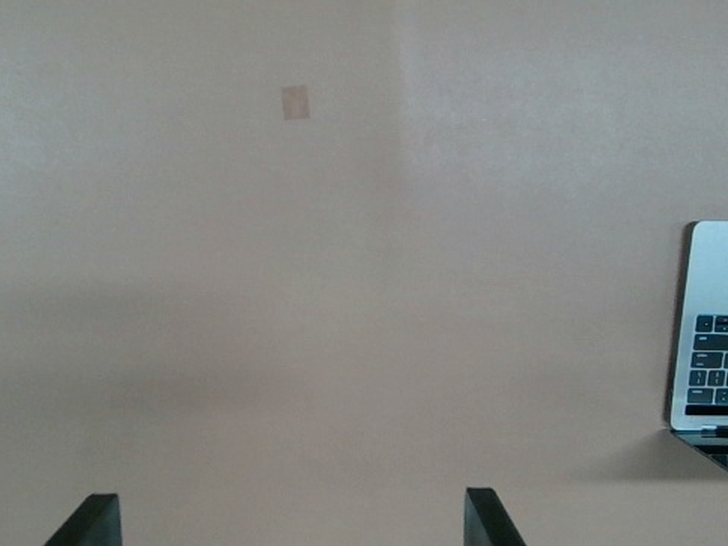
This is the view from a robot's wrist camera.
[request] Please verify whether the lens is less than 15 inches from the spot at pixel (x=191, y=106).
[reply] No.
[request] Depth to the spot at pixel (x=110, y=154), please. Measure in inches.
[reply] Around 20.9 inches.
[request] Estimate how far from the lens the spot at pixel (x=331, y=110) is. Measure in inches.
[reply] Around 21.2 inches.
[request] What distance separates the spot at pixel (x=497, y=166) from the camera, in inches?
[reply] Around 21.9 inches.
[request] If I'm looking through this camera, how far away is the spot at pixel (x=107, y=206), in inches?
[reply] Around 21.1 inches.
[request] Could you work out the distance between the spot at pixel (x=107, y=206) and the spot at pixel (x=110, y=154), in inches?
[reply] Around 1.9 inches.
